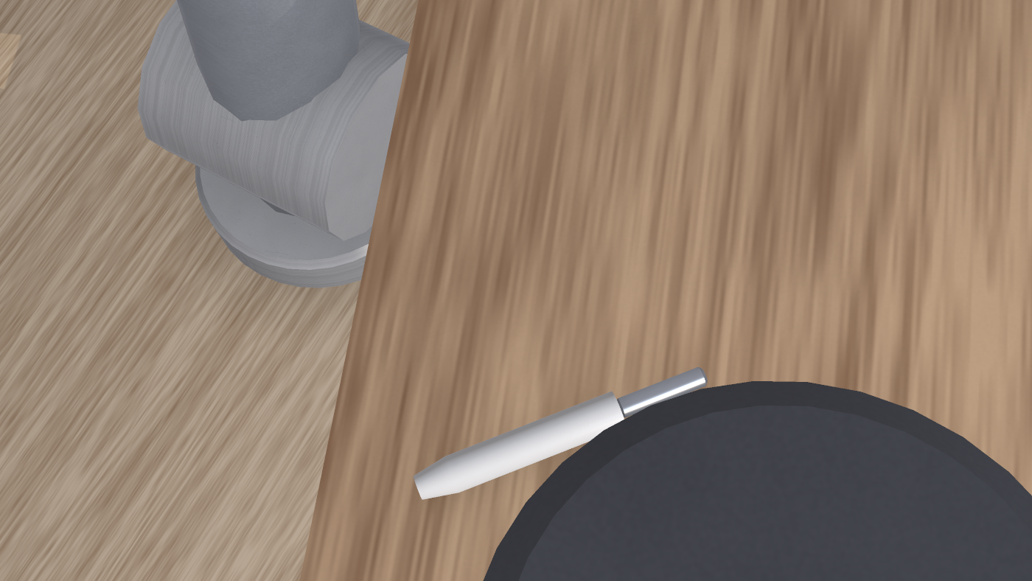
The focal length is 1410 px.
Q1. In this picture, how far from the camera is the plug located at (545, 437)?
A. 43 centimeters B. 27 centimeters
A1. B

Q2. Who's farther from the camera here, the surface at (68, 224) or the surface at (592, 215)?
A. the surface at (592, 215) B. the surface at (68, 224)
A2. B

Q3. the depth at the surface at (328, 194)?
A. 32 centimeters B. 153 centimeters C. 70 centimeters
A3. C

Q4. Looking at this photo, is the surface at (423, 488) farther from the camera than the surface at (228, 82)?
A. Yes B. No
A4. B

